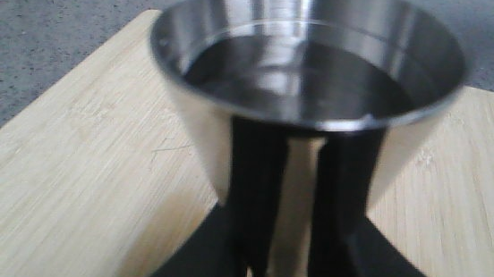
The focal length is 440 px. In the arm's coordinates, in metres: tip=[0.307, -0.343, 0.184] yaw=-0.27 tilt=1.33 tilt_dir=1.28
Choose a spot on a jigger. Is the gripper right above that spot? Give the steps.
Jigger: pixel (309, 83)
Going straight down, the gripper lands at: (285, 211)
Gap right in the image ≈ -0.002 m
Gap up in the image ≈ -0.006 m (measured parallel to the ground, though from here the point appears above the landing spot)
Image right, in the arm's axes = (cos(yaw), sin(yaw)) = (cos(-0.27), sin(-0.27)) = (0.964, -0.267)
Image up, in the arm's axes = (-sin(yaw), cos(yaw)) = (0.267, 0.964)
Move = gap right * image right + gap up * image up = -0.002 * (0.964, -0.267) + (-0.006) * (0.267, 0.964) = (-0.004, -0.005) m
Target = tip + move = (0.307, -0.343) + (-0.004, -0.005) = (0.303, -0.348) m
Length of the move = sqrt((-0.004)^2 + (-0.005)^2) = 0.006 m
Lined up (within 0.02 m)? 0.006 < 0.02, so yes
